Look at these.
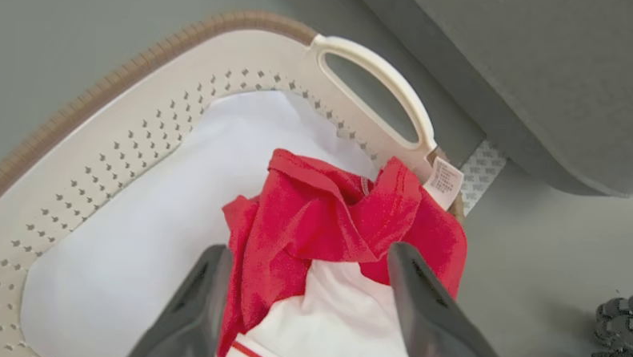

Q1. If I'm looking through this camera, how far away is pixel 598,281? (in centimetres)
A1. Approximately 49.0 centimetres.

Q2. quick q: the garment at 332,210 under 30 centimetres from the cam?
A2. Yes.

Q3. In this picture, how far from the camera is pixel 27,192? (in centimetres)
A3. Approximately 21.6 centimetres.

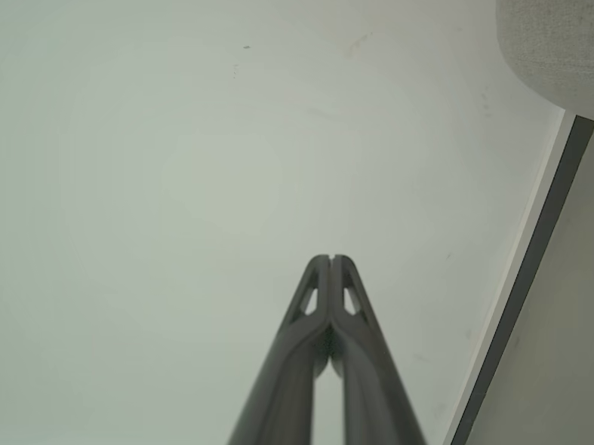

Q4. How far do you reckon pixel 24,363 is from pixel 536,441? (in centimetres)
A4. Approximately 113.5 centimetres.

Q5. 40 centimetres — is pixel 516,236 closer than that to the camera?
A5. No.

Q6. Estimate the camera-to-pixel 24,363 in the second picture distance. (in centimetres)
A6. Approximately 87.0 centimetres.

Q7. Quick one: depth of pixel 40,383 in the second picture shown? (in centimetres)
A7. Approximately 89.4 centimetres.

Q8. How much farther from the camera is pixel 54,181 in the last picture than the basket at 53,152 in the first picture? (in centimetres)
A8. 46.8 centimetres.

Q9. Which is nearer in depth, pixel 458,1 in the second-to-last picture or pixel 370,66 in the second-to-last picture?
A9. Pixel 370,66 in the second-to-last picture.

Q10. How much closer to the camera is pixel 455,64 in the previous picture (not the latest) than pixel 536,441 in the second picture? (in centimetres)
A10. 27.5 centimetres.

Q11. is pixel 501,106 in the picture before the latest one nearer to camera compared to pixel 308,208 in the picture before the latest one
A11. No.

